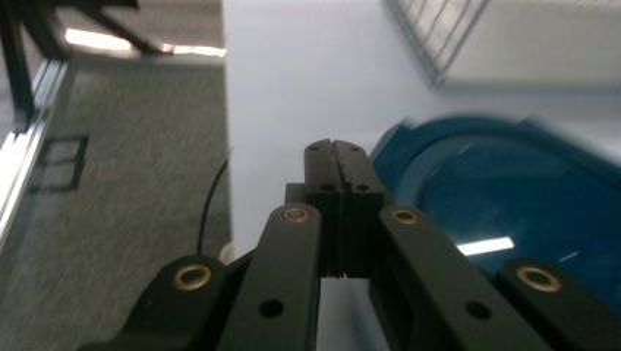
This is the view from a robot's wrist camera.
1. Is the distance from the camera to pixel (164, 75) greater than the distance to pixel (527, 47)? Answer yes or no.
Yes.
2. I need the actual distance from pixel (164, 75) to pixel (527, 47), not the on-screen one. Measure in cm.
Straight line: 121.7cm.
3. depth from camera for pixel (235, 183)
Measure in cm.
Depth: 18.9cm.
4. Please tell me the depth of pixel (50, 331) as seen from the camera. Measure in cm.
I'd estimate 71.8cm.
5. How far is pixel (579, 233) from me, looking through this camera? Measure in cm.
Pixel (579, 233) sits about 17.9cm away.
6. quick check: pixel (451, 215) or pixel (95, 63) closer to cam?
The closer one is pixel (451, 215).
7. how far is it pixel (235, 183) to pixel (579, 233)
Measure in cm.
Somewhere around 20.0cm.
